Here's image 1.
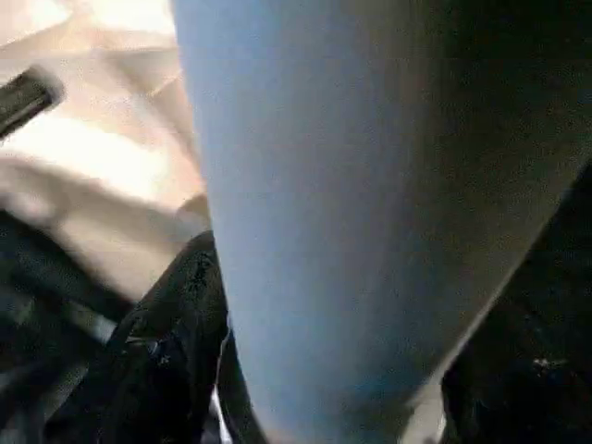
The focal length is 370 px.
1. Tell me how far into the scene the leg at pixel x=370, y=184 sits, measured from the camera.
It's about 2 inches away.
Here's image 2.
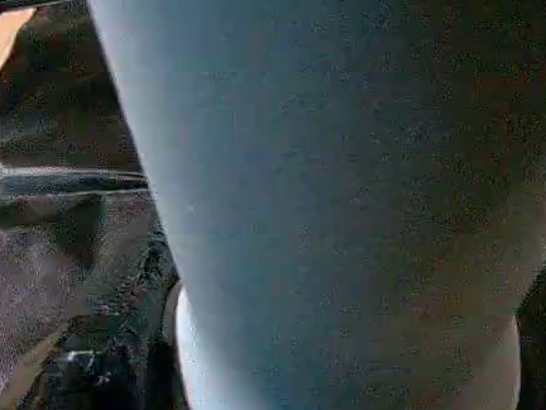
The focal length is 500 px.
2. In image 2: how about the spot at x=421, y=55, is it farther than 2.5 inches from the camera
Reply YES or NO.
NO
